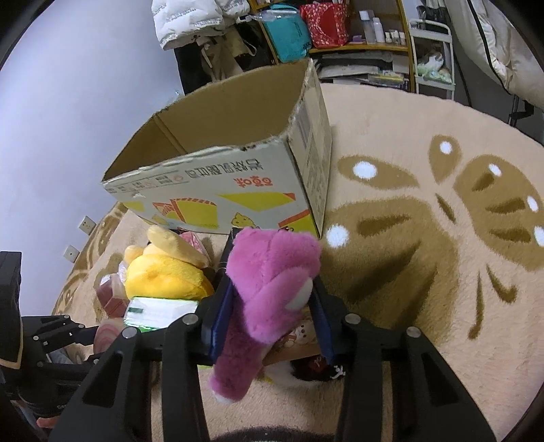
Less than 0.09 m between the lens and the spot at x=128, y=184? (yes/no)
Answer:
no
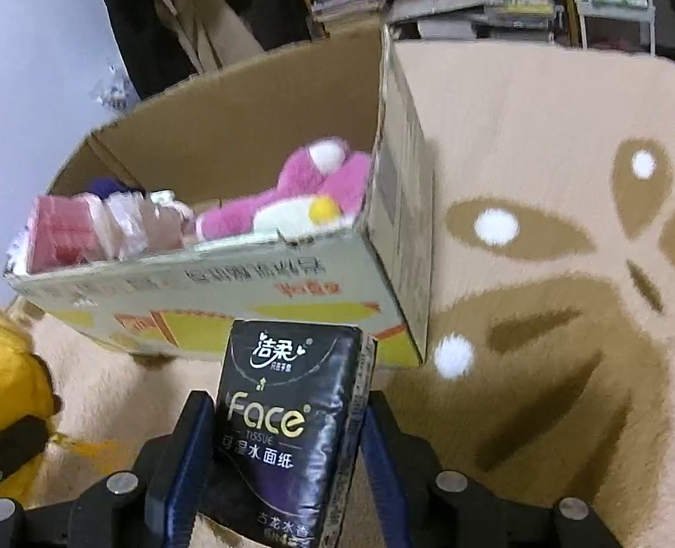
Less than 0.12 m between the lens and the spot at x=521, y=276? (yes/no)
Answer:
no
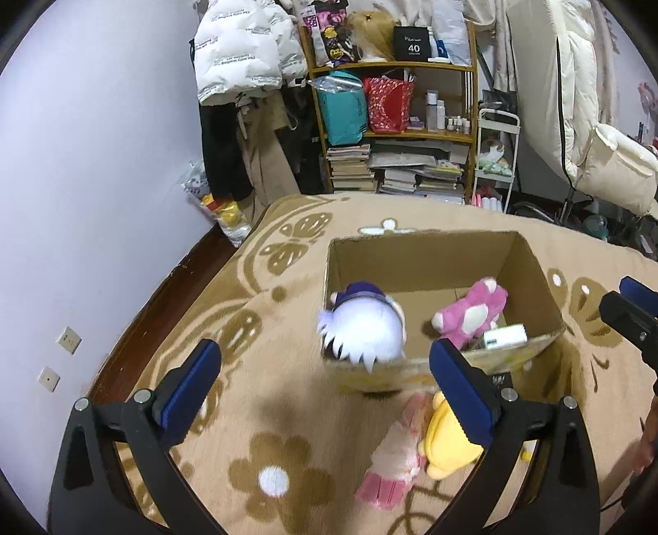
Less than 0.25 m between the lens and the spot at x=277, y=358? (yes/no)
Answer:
no
